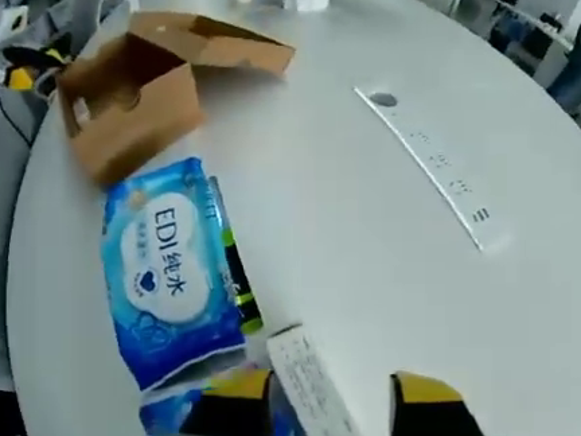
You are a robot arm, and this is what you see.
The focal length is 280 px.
Could you check which is nearer to the camera, the white carton at (319, 427) or the large blue wipes pack at (164, 285)?
Answer: The white carton
Do you think the round white table at (359, 232) or point (132, 326) is closer to the camera?
Answer: Point (132, 326)
Farther one, the long white strip at (433, 164) or point (455, 116)?
Answer: Point (455, 116)
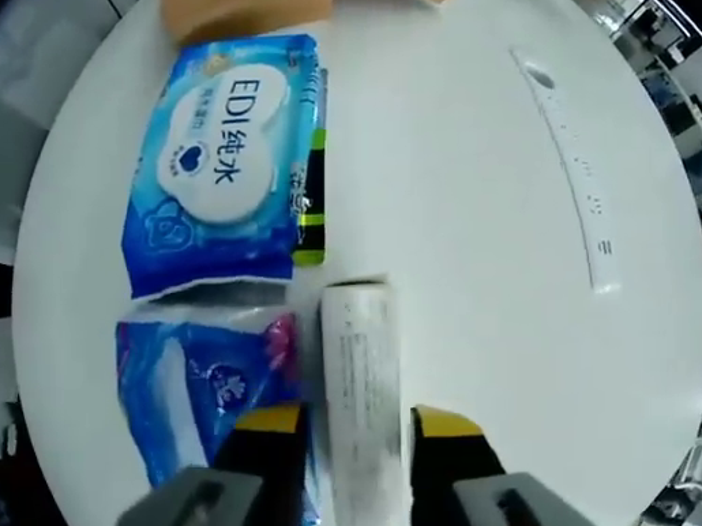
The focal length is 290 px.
Do you think the table at (483, 210) or point (186, 117) is closer to the camera?
Answer: Point (186, 117)
Farther one, point (515, 146) or point (435, 299)?
Answer: Point (515, 146)
